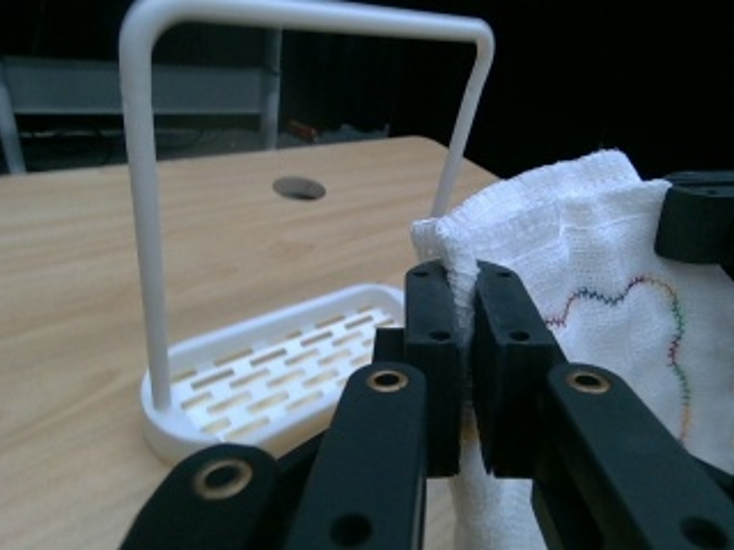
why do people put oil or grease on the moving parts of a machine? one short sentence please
it cuts down friction so the parts move smoothly and wear out more slowly.
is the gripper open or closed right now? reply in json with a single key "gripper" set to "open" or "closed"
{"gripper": "closed"}
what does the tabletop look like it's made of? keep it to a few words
light wood or wood laminate
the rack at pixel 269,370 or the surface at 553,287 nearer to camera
the surface at 553,287
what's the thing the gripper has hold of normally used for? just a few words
wiping or drying things
